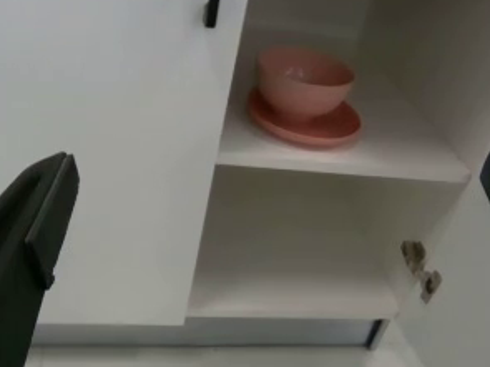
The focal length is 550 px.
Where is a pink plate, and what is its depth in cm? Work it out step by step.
Location: (329, 130)
Edge pixels: (249, 112), (359, 130)
Size in pixels = √((359 − 249)² + (130 − 112)²) = 111 px
Actual size ≈ 15.2 cm
Depth = focal length × actual size ÷ size in pixels = 550 × 15.2 ÷ 111 = 75.3 cm
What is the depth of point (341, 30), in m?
1.086
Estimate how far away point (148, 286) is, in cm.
74.8
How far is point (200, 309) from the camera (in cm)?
81.8
